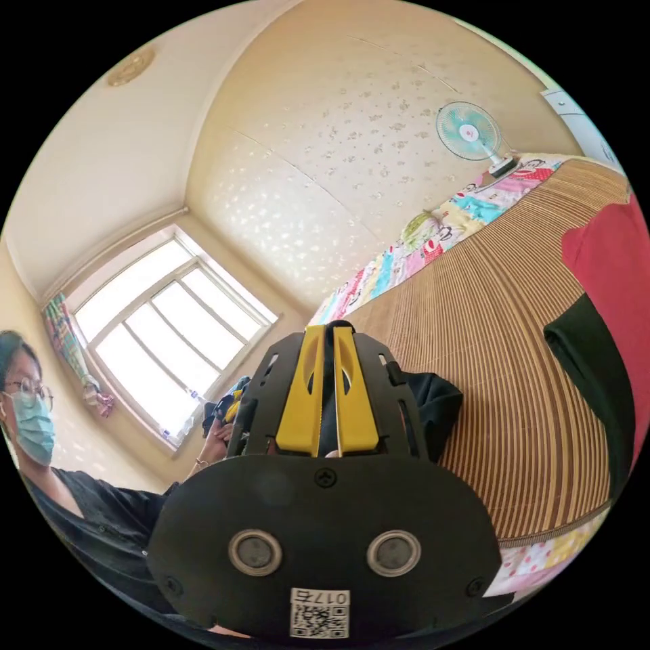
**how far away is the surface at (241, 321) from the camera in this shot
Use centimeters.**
242.9 centimeters from the camera.

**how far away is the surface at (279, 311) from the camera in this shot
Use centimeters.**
251.8 centimeters from the camera.

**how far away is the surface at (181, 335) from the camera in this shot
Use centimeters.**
189.4 centimeters from the camera.

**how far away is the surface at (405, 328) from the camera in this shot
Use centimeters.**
59.5 centimeters from the camera.

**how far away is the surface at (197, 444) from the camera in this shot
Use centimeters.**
142.8 centimeters from the camera.

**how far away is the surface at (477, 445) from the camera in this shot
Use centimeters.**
19.3 centimeters from the camera.

